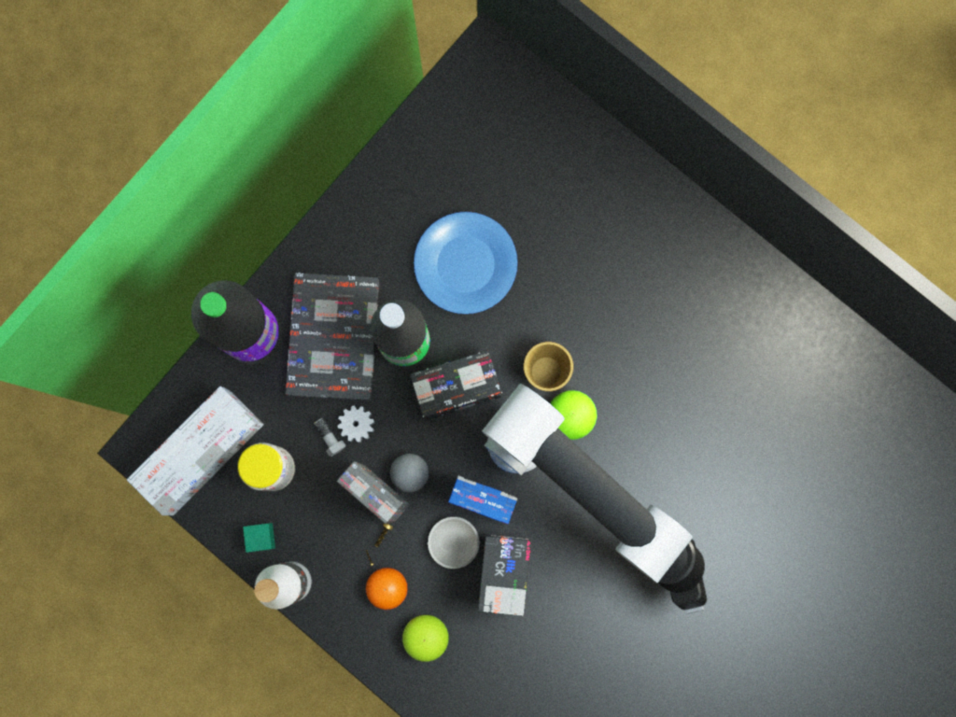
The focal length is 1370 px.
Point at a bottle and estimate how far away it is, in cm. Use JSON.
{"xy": [282, 584], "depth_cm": 184.6}
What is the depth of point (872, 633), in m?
2.014
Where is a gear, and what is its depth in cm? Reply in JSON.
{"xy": [358, 429], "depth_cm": 203.1}
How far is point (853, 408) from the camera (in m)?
2.051
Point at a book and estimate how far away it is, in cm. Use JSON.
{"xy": [331, 336], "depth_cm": 205.0}
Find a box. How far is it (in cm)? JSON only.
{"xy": [483, 499], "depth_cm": 186.6}
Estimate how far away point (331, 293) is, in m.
2.058
